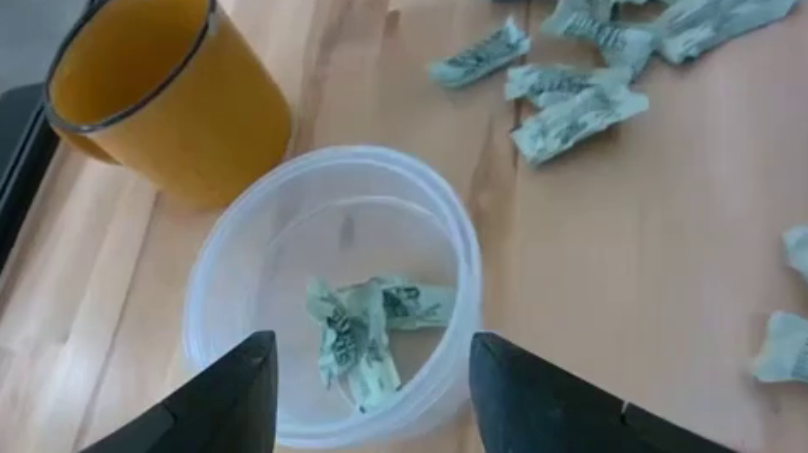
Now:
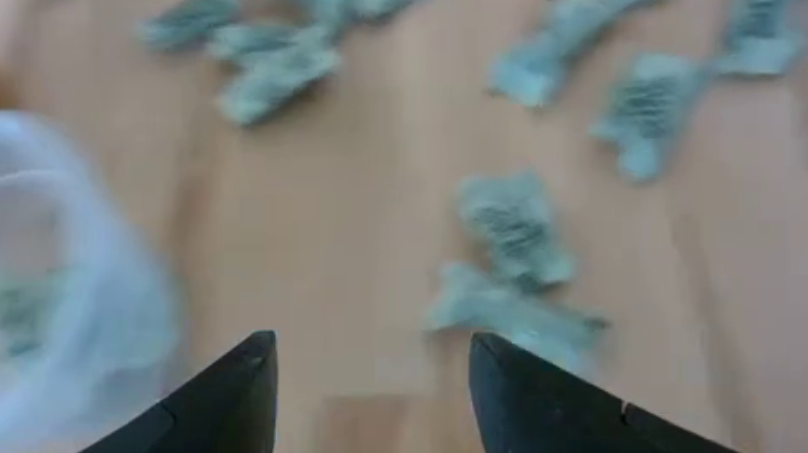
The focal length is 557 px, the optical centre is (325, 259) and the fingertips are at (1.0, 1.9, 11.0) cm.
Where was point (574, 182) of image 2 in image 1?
out of view
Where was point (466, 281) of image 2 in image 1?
[807, 336]
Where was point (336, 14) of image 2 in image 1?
[638, 56]
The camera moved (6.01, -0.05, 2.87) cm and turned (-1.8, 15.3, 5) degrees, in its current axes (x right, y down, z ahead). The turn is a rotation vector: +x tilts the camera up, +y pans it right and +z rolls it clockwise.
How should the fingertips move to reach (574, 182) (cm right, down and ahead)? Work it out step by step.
Same point in image 1: out of view, so can't triangulate
Estimated depth ~ 20.6 cm
Right of the camera = (x - centre x) * depth / focal length = (574 - 325) * 20.6 / 557 = 9.2 cm
Down from the camera = (y - centre y) * depth / focal length = (182 - 259) * 20.6 / 557 = -2.8 cm
Offset = (right, down, depth) - fingertips = (9.2, -2.8, 20.6) - (1.0, 1.9, 11.0) = (8.2, -4.7, 9.6) cm
Between the fingers? no
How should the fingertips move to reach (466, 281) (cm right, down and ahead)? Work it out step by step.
Same point in image 1: (807, 336)
Lens distortion: small
With the camera's turn undone = (807, 336) rotated by (1.8, -15.3, -5) degrees = (594, 278)
Disparity in x = 594 - 466 = 128 px
Pixels from centre = 594 - 325 = 269 px
Depth = (focal length * move right - pixels from centre * move ahead) / disparity = (557 * 6.01 - 269 * 2.87) / 128 = (3347.57 - 772.03) / 128 = 2575.54 / 128 = 20.1 cm
Right of the camera = (x - centre x) * depth / focal length = (466 - 325) * 20.1 / 557 = 5.1 cm
Down from the camera = (y - centre y) * depth / focal length = (281 - 259) * 20.1 / 557 = 0.8 cm
Offset = (right, down, depth) - fingertips = (5.1, 0.8, 20.1) - (1.0, 1.9, 11.0) = (4.1, -1.1, 9.1) cm
Between the fingers? no
